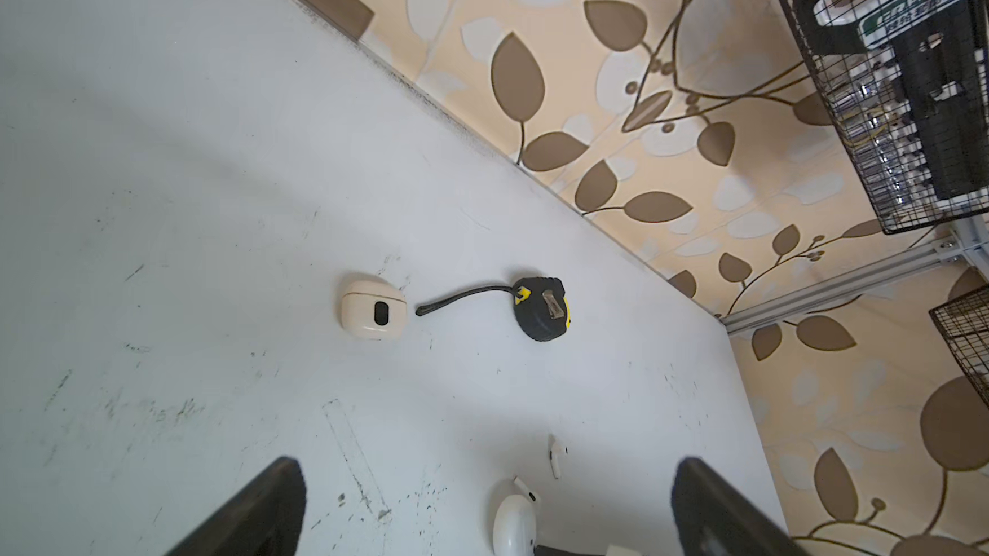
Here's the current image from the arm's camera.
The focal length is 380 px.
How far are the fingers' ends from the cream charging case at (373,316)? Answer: ~22.5 centimeters
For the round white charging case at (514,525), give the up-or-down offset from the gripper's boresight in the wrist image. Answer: down 23.1 centimeters
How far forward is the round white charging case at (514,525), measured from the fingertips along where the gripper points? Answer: ~12.7 centimeters
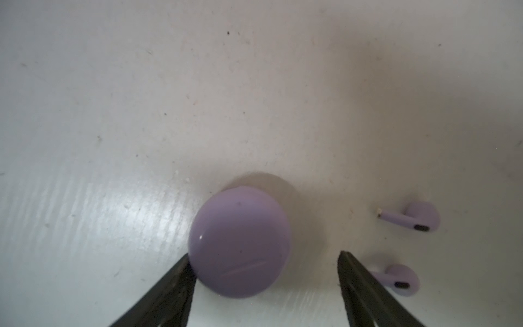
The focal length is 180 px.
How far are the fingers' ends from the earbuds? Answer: ~8.2 centimeters
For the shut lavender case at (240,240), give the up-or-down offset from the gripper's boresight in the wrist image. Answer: up 2.0 centimeters
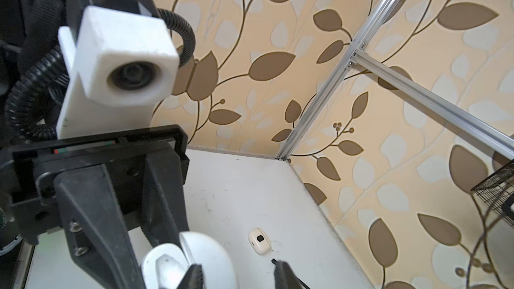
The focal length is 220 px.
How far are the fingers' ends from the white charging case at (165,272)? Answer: ~3.6 centimeters
